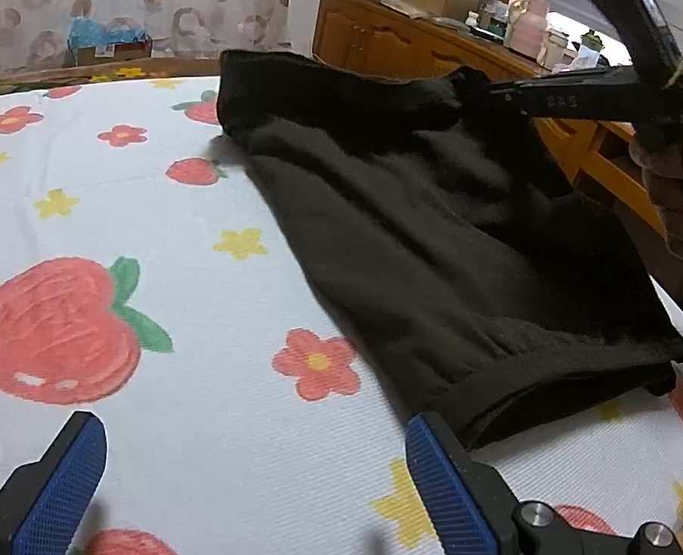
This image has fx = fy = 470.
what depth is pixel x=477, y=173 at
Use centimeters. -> roughly 27.0 centimeters
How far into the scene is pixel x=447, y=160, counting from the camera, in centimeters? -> roughly 27.6 centimeters
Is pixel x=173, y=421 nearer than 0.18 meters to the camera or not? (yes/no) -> yes
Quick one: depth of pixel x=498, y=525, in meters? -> roughly 0.070 meters
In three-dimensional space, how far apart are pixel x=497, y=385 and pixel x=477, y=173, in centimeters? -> roughly 16.0 centimeters
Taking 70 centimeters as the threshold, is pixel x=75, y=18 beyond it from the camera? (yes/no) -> yes
